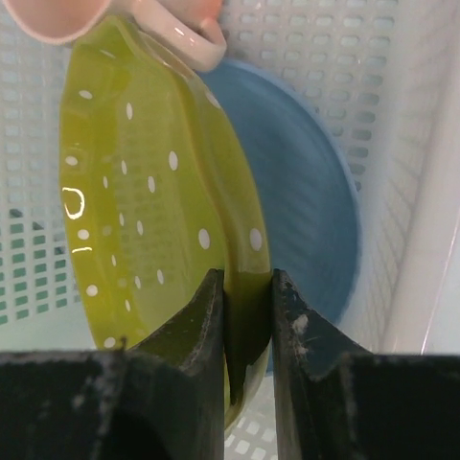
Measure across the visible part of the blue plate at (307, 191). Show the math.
Actual size ≈ 14.1 cm
Edges: (253, 67), (344, 308)
Size in pixels = √((344 − 253)² + (308 − 67)²) = 258 px
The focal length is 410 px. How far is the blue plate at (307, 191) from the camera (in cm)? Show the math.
Depth = focal length × actual size / size in pixels = 410 × 14.1 / 258 = 22.4 cm
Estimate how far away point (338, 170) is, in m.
0.22
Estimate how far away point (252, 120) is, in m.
0.23
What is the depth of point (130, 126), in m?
0.20
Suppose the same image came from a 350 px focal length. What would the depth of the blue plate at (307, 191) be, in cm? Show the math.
Depth = focal length × actual size / size in pixels = 350 × 14.1 / 258 = 19.1 cm
